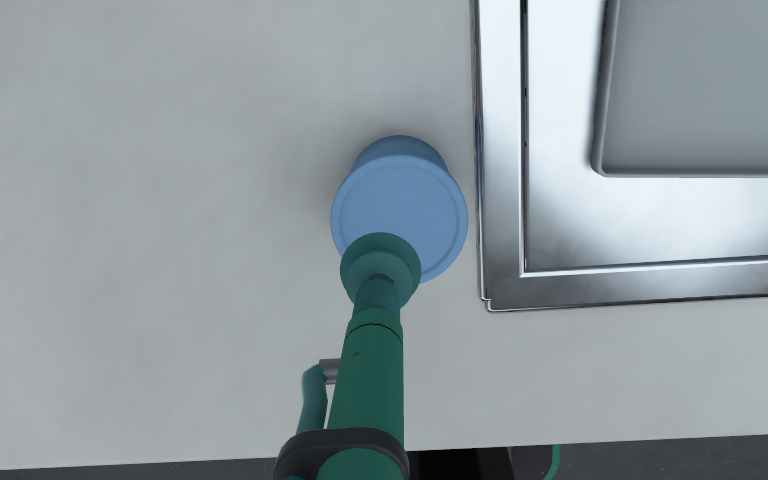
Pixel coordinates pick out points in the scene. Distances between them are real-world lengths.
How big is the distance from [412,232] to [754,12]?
277 mm

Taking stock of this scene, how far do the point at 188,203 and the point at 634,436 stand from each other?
0.41 m

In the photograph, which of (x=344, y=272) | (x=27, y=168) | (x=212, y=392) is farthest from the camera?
(x=212, y=392)

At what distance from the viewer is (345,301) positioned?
0.46 m

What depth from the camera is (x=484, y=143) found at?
1.346 ft

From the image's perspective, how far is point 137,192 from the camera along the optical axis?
0.43 m

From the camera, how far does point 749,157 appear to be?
0.41m

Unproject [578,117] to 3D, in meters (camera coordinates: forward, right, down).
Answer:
(0.406, 0.138, -0.087)

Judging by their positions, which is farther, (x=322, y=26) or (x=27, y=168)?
(x=27, y=168)

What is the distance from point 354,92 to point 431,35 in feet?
0.22

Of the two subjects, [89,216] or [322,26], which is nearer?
[322,26]

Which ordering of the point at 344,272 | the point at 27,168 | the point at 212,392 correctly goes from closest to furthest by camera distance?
the point at 344,272
the point at 27,168
the point at 212,392

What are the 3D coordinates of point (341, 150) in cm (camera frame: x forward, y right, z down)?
(42.0, -3.1, -6.6)

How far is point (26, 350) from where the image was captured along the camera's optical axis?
18.83 inches

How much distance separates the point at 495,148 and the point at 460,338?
15.6 cm

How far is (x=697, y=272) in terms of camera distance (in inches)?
17.17

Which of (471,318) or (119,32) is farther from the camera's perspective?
(471,318)

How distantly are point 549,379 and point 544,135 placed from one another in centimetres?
20.2

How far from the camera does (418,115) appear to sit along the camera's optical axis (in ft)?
1.35

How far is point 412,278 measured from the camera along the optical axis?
21.7cm

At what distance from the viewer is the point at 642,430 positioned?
1.595 feet

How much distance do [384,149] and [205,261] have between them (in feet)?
0.59

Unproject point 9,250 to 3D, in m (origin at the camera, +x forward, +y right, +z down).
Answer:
(0.451, -0.295, 0.008)
